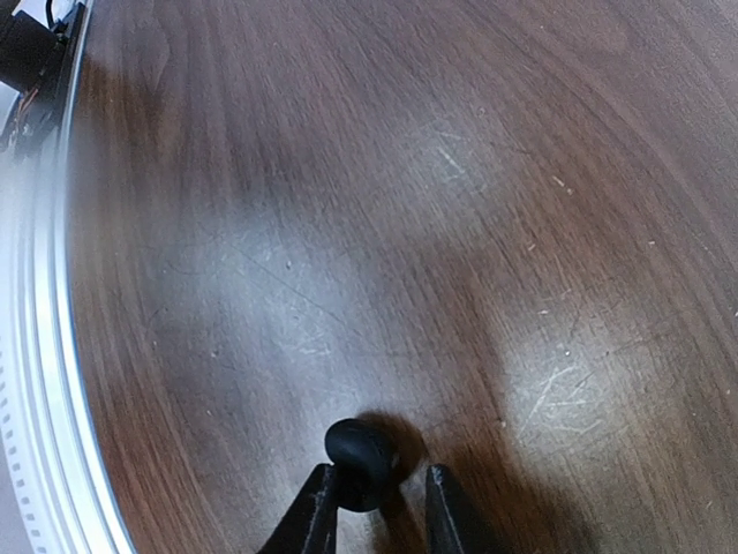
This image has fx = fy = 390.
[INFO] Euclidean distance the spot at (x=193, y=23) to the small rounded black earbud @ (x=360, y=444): 22.9 centimeters
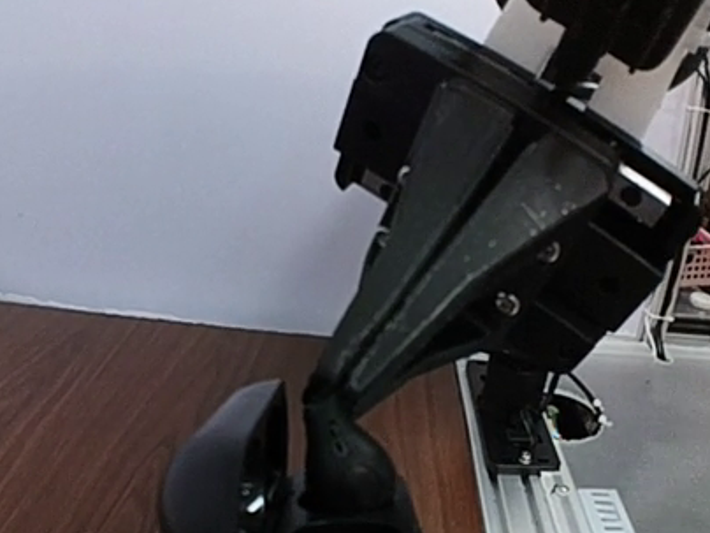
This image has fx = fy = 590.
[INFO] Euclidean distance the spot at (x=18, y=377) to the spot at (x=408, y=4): 61.8 centimeters
